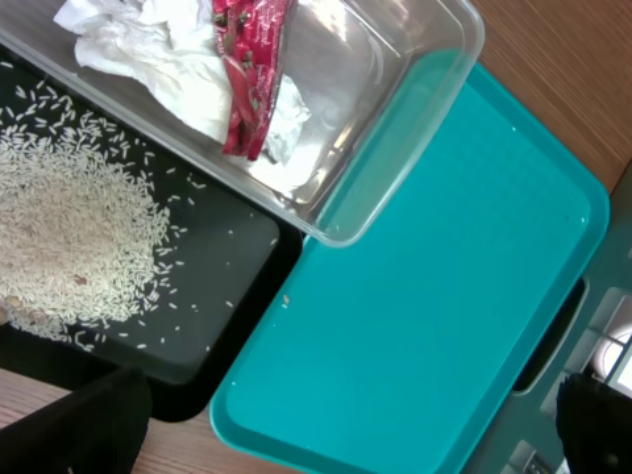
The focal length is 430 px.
### left or right for the red wrapper
Left

### What distance separates the red wrapper from the camera? A rough figure will do.
11 in

### How far is the red wrapper displaced vertically from the end effector's aim, in the end effector frame? A rough figure will do.
Up 3 in

